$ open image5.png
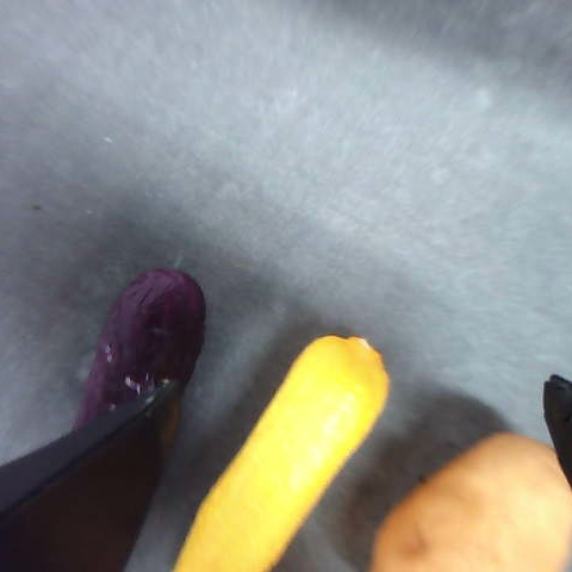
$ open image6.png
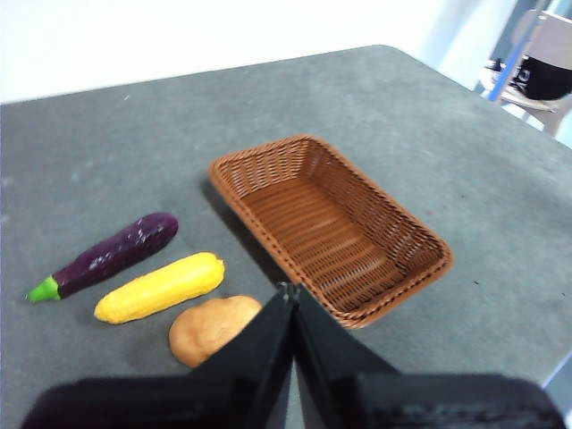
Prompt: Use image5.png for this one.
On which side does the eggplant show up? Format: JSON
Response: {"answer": "left"}

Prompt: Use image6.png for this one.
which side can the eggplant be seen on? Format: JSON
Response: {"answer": "left"}

